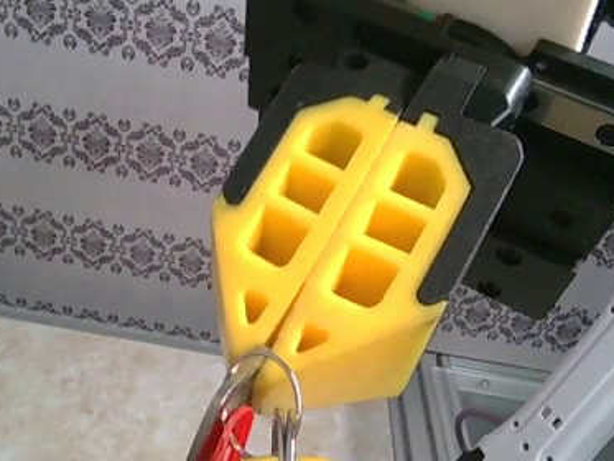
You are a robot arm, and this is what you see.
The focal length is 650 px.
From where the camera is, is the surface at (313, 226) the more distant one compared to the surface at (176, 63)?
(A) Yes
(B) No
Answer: (B) No
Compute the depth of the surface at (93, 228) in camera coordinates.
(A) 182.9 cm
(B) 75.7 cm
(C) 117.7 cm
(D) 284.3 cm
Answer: (B) 75.7 cm
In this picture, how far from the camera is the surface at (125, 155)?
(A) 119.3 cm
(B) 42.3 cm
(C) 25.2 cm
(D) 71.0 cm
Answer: (D) 71.0 cm
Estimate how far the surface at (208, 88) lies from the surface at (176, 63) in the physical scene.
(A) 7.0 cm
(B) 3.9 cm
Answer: (B) 3.9 cm
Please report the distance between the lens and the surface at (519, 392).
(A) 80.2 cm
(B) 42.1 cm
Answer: (A) 80.2 cm
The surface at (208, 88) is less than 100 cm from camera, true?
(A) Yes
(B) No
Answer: (A) Yes
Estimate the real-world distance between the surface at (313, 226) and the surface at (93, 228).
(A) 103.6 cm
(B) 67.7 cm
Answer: (B) 67.7 cm
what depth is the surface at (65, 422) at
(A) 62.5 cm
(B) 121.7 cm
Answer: (A) 62.5 cm
